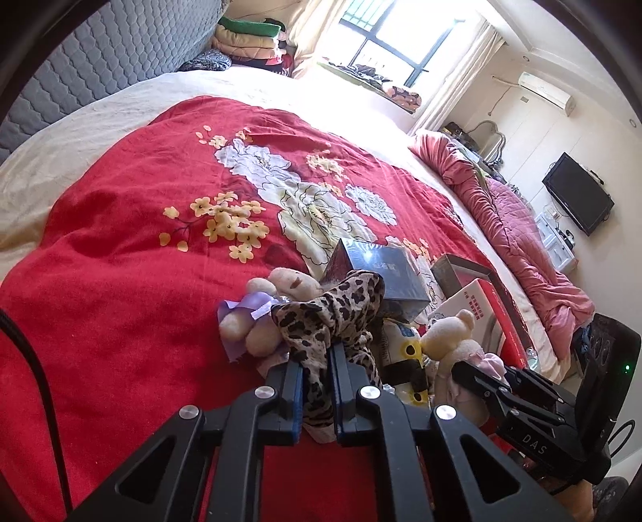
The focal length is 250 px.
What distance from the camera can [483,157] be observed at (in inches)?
105.58

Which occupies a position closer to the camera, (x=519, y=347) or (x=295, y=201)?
(x=519, y=347)

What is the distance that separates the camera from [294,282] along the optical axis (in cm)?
19.5

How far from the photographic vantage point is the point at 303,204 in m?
0.328

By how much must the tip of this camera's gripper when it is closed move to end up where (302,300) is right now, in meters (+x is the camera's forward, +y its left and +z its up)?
(0.057, 0.012, 0.020)

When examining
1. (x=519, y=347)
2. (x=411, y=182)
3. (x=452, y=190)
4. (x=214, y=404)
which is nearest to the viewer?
(x=214, y=404)

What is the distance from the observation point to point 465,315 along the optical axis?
0.643 ft

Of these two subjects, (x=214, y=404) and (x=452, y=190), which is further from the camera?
(x=452, y=190)

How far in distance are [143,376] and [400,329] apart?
0.202 meters

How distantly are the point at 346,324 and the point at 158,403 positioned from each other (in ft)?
0.426

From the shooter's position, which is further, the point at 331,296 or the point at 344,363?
the point at 331,296

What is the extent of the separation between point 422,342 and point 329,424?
13.3cm

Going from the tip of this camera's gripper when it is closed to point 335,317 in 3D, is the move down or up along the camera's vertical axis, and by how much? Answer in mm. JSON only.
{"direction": "up", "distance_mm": 18}

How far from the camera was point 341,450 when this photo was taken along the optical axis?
0.153 metres

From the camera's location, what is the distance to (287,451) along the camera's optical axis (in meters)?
0.140

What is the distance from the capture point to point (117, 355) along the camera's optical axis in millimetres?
117

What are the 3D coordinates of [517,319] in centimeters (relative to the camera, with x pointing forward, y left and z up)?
(40.3, -43.4, -8.3)

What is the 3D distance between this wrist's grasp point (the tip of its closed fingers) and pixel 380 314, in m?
0.087

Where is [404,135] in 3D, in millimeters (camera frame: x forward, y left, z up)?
(1416, -591, 1001)

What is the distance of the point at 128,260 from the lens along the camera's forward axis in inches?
6.53

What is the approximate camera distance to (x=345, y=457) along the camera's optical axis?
0.150 meters

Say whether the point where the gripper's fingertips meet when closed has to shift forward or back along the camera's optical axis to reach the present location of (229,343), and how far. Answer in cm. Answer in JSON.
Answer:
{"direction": "forward", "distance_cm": 2.4}

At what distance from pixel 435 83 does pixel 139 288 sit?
11.555 ft

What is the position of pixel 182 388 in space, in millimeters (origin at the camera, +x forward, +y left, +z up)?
(136, 91, -72)

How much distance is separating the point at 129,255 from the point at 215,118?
358 mm

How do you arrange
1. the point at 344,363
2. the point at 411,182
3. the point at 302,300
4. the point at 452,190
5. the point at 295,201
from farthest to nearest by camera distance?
the point at 452,190 > the point at 411,182 > the point at 295,201 > the point at 302,300 > the point at 344,363

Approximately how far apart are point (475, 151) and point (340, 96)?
198.4 cm
